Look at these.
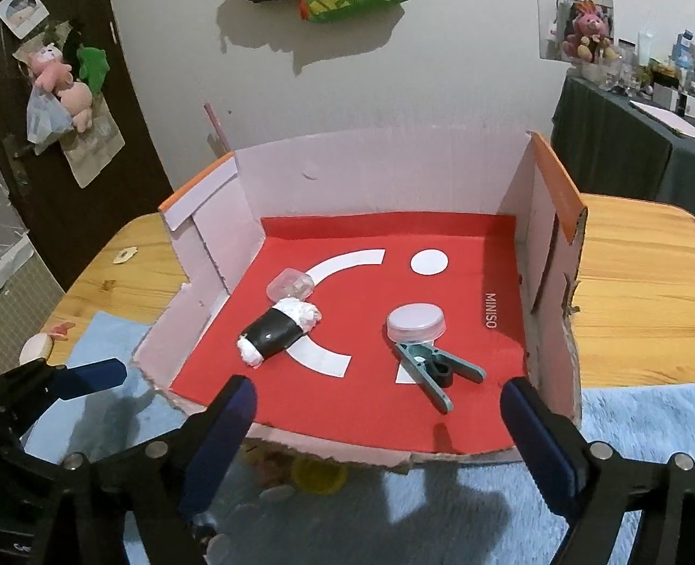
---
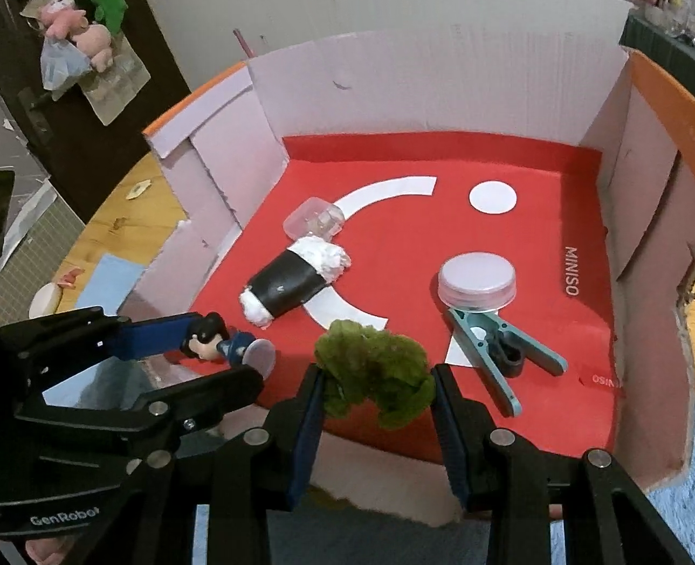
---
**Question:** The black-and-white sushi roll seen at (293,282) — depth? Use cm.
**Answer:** 18.1

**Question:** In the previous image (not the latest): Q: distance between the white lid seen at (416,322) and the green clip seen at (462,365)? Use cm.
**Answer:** 4.2

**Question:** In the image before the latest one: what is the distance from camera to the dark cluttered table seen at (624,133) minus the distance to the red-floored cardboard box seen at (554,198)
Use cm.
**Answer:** 33.9

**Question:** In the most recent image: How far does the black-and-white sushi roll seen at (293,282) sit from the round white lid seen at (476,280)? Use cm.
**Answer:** 9.6

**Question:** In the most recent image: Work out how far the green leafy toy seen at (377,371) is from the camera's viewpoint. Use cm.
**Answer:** 10.1

